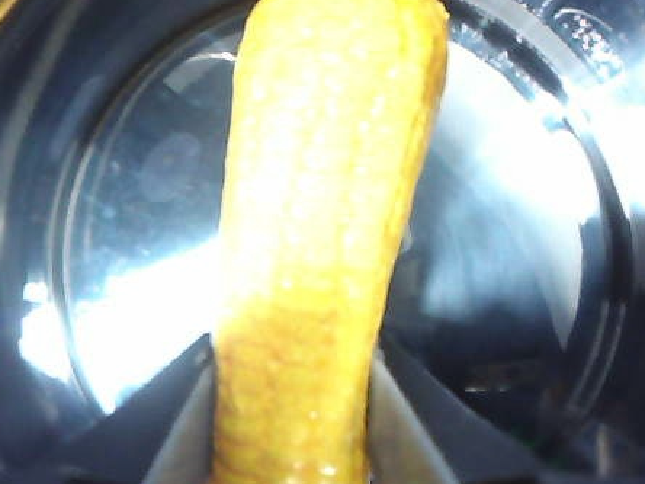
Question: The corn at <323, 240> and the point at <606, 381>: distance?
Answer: Approx. 89 millimeters

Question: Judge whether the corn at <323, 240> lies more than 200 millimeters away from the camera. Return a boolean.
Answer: False

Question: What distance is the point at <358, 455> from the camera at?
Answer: Approx. 118 millimeters

